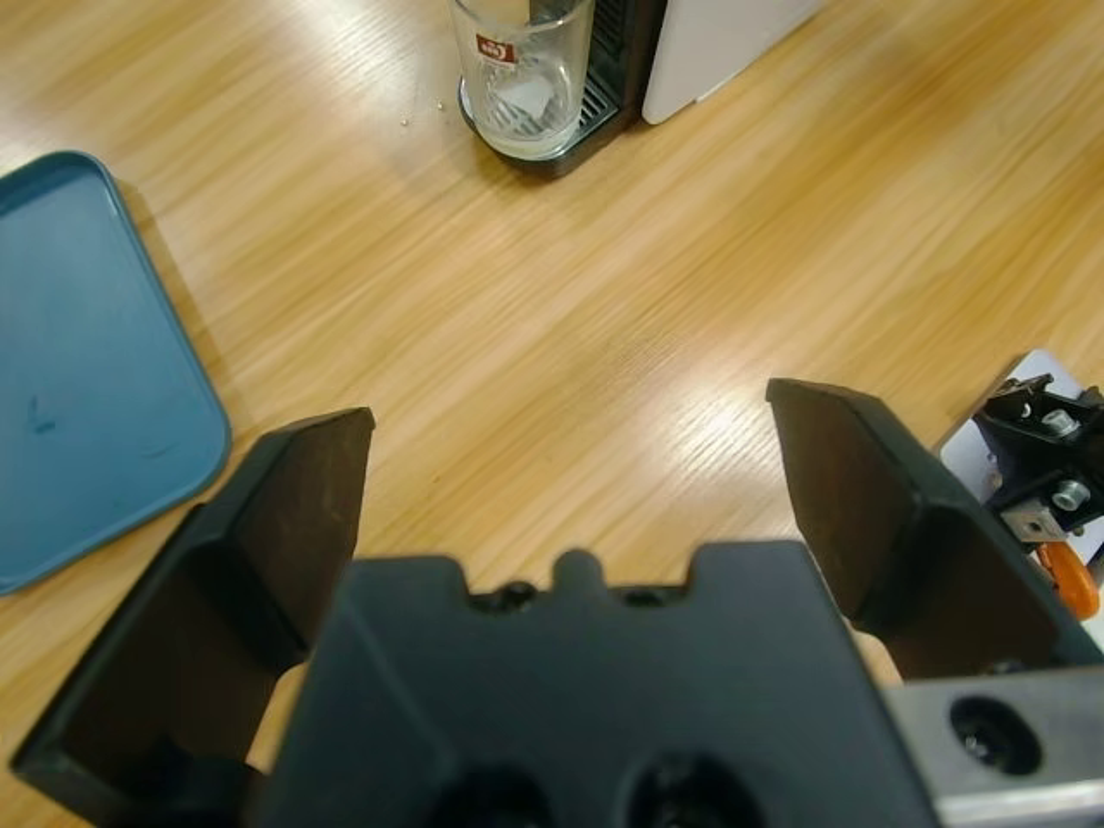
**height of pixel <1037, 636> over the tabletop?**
240 millimetres

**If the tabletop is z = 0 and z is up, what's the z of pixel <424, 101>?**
0 millimetres

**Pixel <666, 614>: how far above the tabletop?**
246 millimetres

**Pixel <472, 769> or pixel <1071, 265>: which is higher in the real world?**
pixel <472, 769>

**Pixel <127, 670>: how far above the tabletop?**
233 millimetres

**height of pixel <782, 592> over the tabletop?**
245 millimetres

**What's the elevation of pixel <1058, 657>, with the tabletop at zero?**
243 millimetres

